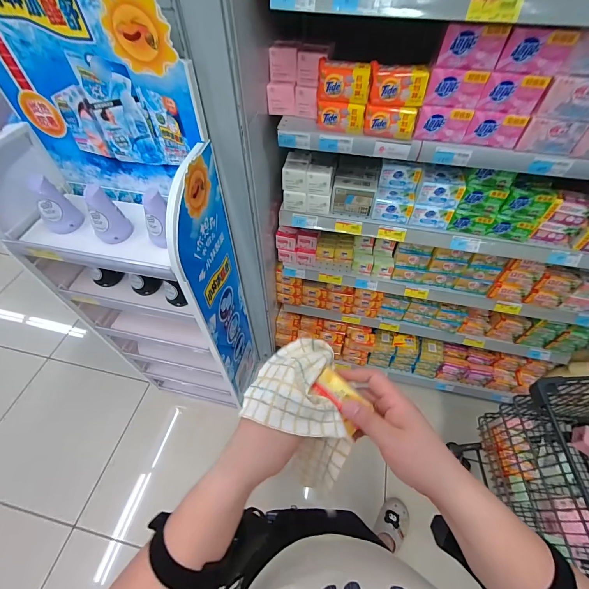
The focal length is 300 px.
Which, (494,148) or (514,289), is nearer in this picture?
(494,148)

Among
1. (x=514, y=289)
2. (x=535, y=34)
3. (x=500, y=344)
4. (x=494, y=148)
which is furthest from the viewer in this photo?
(x=500, y=344)

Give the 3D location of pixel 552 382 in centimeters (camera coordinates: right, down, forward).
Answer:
(64.0, 21.8, 74.2)

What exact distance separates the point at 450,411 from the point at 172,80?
1.70m

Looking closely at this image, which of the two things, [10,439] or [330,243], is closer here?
[330,243]

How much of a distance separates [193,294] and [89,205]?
27.9cm

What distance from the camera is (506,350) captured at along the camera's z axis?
127.1 cm

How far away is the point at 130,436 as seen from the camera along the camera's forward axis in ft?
4.41

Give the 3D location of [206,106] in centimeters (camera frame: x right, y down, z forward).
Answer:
(-17.6, -37.8, 60.0)

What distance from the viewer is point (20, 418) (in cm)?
139.5

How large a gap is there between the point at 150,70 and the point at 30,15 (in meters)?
0.20

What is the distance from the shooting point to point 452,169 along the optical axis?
2.709ft

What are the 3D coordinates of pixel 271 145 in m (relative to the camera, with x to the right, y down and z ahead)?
(-0.063, -0.401, 0.807)

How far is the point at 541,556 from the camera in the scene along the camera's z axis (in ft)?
0.84

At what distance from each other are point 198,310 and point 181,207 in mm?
266

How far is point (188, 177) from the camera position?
577 mm

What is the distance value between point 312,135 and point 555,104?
0.49 m

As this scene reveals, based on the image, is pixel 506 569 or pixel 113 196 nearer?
pixel 506 569

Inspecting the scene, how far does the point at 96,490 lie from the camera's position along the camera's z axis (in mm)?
1225

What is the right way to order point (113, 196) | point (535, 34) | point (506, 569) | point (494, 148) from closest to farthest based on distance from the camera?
point (506, 569), point (535, 34), point (494, 148), point (113, 196)

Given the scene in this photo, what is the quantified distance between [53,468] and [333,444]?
1787mm

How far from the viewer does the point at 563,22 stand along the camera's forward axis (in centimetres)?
51.1

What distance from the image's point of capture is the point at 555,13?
0.51 meters
